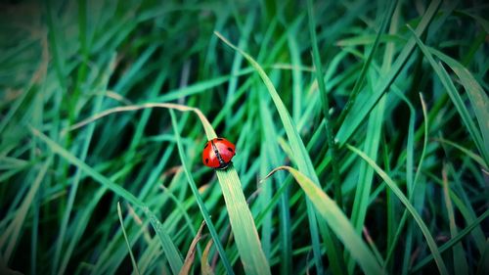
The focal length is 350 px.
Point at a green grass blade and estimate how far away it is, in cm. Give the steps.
Pixel: (87, 168)
Edges: (30, 129), (142, 206)
Apparent size = √((142 − 30)² + (206 − 129)²) = 136 px
Actual size ≈ 2.2 cm
Distance from the camera = focal length × actual size ÷ apparent size = 350 × 2.2 ÷ 136 = 5.7 cm
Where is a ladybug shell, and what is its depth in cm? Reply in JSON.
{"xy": [218, 153], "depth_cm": 5.6}
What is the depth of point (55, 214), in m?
0.070
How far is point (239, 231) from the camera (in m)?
0.042
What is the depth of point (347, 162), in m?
0.059
